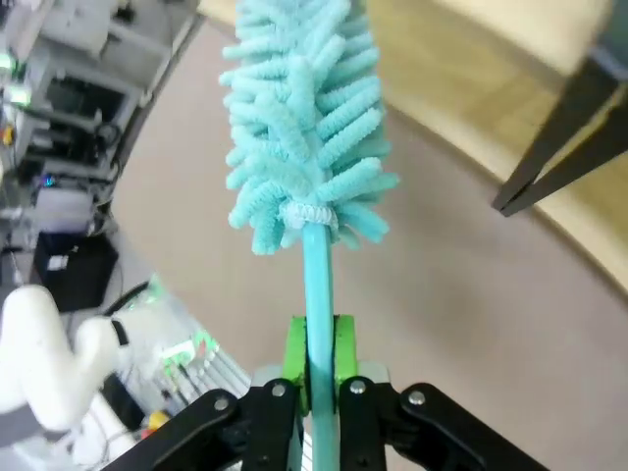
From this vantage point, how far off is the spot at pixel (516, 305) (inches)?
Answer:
14.4 inches.
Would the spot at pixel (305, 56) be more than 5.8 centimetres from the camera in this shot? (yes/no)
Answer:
Yes.
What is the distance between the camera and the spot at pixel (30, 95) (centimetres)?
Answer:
125.9 centimetres.
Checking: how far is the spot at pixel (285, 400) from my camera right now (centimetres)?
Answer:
9.5 centimetres.
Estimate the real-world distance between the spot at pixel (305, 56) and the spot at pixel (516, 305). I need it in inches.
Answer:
14.7 inches.
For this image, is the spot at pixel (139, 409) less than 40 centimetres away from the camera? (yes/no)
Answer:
No.
